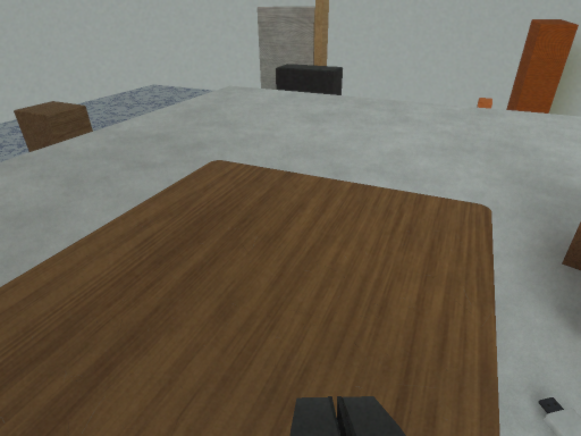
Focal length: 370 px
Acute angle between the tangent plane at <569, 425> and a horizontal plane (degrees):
0°
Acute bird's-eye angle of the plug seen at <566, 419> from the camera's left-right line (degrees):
78°
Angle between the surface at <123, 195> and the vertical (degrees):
90°
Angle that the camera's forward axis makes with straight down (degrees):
60°
